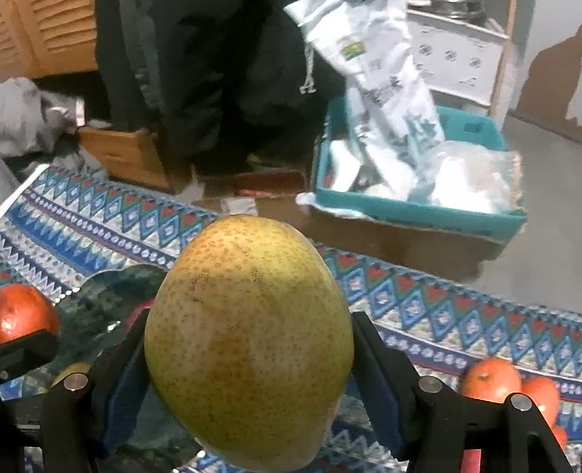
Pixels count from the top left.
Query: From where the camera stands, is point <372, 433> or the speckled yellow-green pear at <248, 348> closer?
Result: The speckled yellow-green pear at <248, 348>
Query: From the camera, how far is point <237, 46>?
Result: Roughly 51.0 centimetres
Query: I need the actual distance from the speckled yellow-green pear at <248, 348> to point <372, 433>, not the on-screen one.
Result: Roughly 26.4 centimetres
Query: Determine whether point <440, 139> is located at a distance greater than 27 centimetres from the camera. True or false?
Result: True
